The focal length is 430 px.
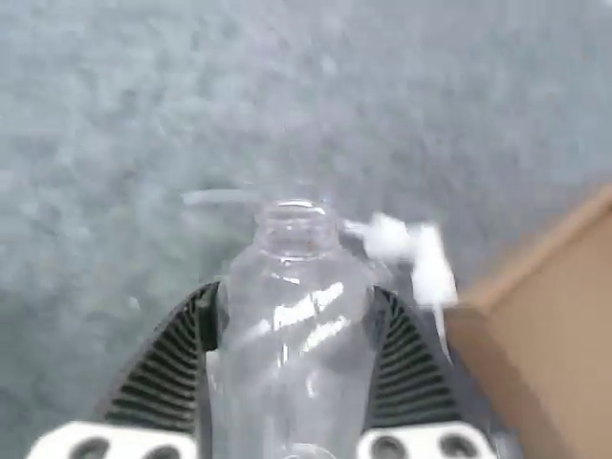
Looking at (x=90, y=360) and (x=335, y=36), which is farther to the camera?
(x=335, y=36)

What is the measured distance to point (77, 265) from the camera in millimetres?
228

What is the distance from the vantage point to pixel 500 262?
268mm

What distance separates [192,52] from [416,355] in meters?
0.245

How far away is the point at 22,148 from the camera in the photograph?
240 mm

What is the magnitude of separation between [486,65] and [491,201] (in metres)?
0.105

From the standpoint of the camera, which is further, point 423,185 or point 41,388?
point 423,185

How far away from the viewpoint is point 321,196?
261mm

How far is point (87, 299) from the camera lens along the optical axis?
0.224m

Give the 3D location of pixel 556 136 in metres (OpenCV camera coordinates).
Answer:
(0.170, -0.066, 0.304)

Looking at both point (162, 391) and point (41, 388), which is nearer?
point (162, 391)

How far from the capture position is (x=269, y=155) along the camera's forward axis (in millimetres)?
263

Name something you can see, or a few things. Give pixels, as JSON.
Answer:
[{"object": "clear bottle", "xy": [287, 251]}]

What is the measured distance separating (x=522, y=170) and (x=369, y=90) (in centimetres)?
11.6

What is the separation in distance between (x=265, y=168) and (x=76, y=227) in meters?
0.108

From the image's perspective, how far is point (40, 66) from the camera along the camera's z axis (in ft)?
0.838

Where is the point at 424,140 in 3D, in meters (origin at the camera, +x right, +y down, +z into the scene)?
(0.072, -0.059, 0.284)

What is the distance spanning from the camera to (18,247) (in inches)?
8.92
